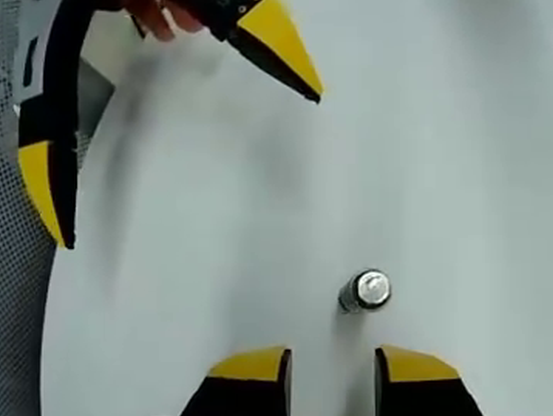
Depth of the spot at <260, 14> from the viewer, in cm? Just the number.
Answer: 11.5
how far is it the spot at <508, 272> to the spot at <283, 127>
In cm, please. Just the number.
Answer: 16.2
Can you measure the spot at <71, 384> to the spot at <260, 14>, in cm? Just the number.
Answer: 23.0
At what distance from the camera does the spot at <283, 127> appear, in cm? Just the number.
Answer: 19.9
Which sits further from the lens, the spot at <539, 221> or the spot at <471, 124>?
Answer: spot at <471, 124>
Guess how far the spot at <508, 272> is from the lens. In cm, please. Just the number.
Answer: 15.0
Q: distance between the spot at <539, 221> and the spot at <427, 255>, in cm? Just the number.
Answer: 8.6
